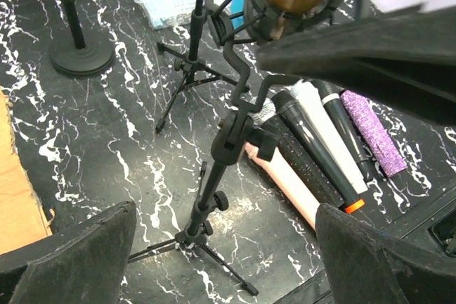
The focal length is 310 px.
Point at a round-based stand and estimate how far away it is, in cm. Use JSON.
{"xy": [76, 62], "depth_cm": 52.2}
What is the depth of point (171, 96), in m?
0.55
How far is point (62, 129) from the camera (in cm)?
47.9
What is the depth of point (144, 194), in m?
0.46
